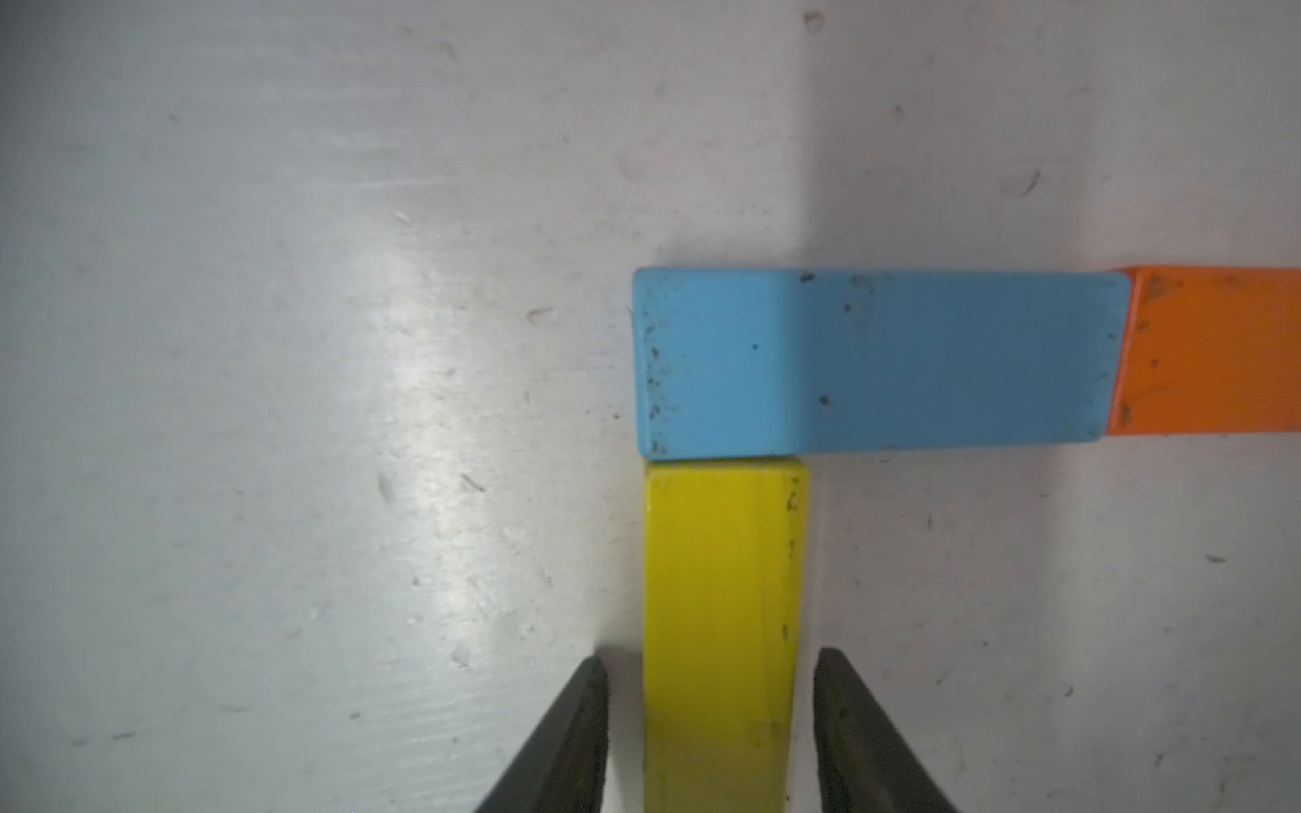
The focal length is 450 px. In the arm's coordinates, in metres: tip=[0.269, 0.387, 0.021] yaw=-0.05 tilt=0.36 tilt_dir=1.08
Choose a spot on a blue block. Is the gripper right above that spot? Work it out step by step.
Blue block: pixel (873, 360)
Where the gripper would land: (700, 684)
Gap right in the picture ~ 0.026 m
Gap up in the picture ~ 0.062 m
Picture right, in the arm's axes = (cos(yaw), sin(yaw)) = (cos(-0.05), sin(-0.05)) = (0.999, -0.050)
Picture up, in the arm's axes = (-sin(yaw), cos(yaw)) = (0.050, 0.999)
Move = gap right * picture right + gap up * picture up = 0.026 * (0.999, -0.050) + 0.062 * (0.050, 0.999) = (0.029, 0.061) m
Target = tip + move = (0.269, 0.387) + (0.029, 0.061) = (0.298, 0.448) m
Distance to move = sqrt(0.029**2 + 0.061**2) = 0.068 m
Lined up (within 0.02 m)? 0.068 >= 0.02, so no
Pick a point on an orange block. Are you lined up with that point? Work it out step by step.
Orange block: pixel (1211, 353)
Where the gripper would land: (700, 684)
Gap right in the picture ~ 0.091 m
Gap up in the picture ~ 0.064 m
Picture right, in the arm's axes = (cos(yaw), sin(yaw)) = (cos(-0.05), sin(-0.05)) = (0.999, -0.050)
Picture up, in the arm's axes = (-sin(yaw), cos(yaw)) = (0.050, 0.999)
Move = gap right * picture right + gap up * picture up = 0.091 * (0.999, -0.050) + 0.064 * (0.050, 0.999) = (0.094, 0.059) m
Target = tip + move = (0.269, 0.387) + (0.094, 0.059) = (0.363, 0.446) m
Distance to move = sqrt(0.094**2 + 0.059**2) = 0.111 m
Lined up (within 0.02 m)? 0.111 >= 0.02, so no
